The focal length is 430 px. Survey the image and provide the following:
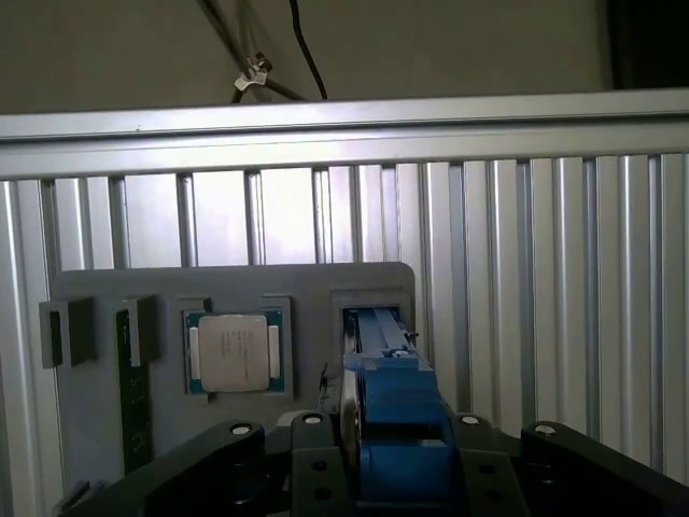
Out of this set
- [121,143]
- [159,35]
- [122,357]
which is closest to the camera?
[122,357]

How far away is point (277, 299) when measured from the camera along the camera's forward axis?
245 millimetres

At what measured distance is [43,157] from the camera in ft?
0.833

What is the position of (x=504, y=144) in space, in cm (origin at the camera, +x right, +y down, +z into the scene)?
(10.0, -7.4, 26.4)

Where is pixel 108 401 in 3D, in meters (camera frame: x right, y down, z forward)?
(-0.135, 0.078, 0.241)

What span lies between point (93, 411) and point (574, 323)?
29.2 cm

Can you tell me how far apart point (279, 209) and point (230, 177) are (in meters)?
0.035

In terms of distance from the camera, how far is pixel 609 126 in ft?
0.878

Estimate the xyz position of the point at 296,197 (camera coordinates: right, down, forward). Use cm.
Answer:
(-2.9, -4.1, 26.0)

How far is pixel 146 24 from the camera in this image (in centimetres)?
103.7

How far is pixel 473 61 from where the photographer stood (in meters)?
1.042

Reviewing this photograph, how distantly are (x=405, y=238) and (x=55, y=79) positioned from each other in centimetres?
116.2

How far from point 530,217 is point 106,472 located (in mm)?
292

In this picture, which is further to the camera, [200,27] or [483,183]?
[200,27]

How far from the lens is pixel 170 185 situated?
0.257 m

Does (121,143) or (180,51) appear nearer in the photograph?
(121,143)

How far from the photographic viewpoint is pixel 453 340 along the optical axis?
0.261 meters

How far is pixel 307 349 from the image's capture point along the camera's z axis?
0.809 feet

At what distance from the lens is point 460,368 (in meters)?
0.261

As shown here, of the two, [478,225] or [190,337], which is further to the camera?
[478,225]

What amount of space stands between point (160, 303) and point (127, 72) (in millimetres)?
1023

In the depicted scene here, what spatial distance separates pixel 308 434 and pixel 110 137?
0.769 feet

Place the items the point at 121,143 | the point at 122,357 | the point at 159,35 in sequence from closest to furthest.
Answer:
the point at 122,357
the point at 121,143
the point at 159,35
